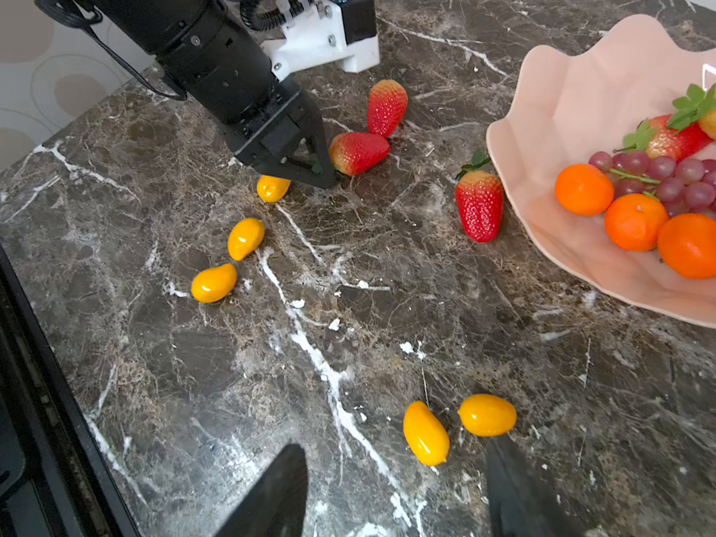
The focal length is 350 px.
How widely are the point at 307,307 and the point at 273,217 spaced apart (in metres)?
0.099

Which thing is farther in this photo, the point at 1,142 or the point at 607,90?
the point at 1,142

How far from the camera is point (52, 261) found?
0.396m

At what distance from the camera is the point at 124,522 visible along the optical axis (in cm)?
28.1

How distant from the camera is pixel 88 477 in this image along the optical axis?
0.302 m

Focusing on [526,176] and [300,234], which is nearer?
[526,176]

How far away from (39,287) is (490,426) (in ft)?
1.433

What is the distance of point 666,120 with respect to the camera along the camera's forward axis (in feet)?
0.832

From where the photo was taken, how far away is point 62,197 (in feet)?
1.417

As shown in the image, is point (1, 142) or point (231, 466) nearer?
point (231, 466)

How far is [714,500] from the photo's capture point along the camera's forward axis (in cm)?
19.7

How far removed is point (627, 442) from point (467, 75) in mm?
353

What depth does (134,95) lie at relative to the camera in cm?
48.0

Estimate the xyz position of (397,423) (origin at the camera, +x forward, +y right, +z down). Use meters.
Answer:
(0.258, 0.030, 0.105)

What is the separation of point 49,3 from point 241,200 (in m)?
0.190

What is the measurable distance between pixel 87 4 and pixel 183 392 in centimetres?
25.0

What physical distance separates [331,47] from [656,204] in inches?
10.53

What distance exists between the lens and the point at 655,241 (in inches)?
9.20

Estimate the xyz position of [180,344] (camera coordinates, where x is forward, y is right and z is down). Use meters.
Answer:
(0.325, -0.151, 0.061)

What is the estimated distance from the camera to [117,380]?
32.6 centimetres

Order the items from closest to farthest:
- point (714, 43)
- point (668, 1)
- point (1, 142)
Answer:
point (714, 43), point (668, 1), point (1, 142)

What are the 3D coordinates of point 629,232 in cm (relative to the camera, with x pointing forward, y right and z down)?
(23.9, 20.3, -2.5)

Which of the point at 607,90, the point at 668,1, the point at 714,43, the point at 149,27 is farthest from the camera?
the point at 668,1
